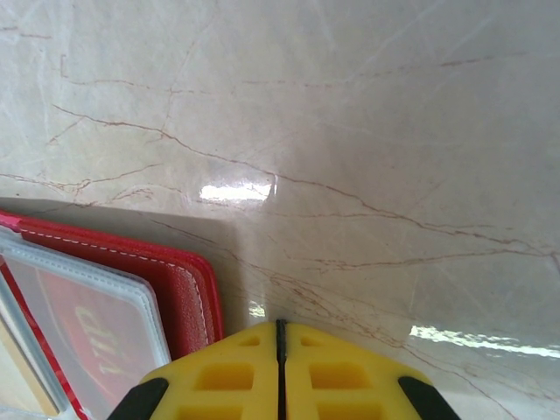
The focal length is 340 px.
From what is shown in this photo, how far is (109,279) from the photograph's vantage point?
0.260 ft

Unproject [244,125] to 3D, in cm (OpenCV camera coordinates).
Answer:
(-0.6, -1.7, 6.6)

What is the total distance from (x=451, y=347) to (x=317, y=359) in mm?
32

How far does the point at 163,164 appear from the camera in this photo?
3.01 inches

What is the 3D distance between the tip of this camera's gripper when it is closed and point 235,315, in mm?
14

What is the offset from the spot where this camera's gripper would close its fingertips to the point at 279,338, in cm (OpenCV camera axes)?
(-0.1, -0.6, -1.4)

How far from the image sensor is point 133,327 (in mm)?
84

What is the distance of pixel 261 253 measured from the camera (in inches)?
3.16

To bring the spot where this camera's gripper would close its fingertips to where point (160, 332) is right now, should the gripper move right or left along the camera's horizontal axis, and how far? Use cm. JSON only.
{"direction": "left", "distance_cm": 2.9}

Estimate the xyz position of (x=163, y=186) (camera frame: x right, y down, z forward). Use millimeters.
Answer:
(-26, -6, 79)

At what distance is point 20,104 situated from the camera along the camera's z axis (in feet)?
0.263

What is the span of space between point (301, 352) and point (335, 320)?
0.050 ft

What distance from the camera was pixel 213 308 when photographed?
0.084 meters

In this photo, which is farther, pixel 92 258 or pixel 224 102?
pixel 92 258

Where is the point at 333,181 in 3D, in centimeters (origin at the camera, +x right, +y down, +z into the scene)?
(1.1, -0.6, 6.6)

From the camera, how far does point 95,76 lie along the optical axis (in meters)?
0.071

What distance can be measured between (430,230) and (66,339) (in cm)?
10.7

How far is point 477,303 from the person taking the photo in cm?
7.0

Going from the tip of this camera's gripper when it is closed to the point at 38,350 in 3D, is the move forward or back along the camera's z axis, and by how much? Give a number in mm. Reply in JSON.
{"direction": "forward", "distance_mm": 23}

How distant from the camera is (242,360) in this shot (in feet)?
0.230

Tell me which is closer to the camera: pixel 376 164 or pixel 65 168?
pixel 376 164

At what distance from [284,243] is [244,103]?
3.1 centimetres

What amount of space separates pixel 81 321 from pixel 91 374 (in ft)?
0.091
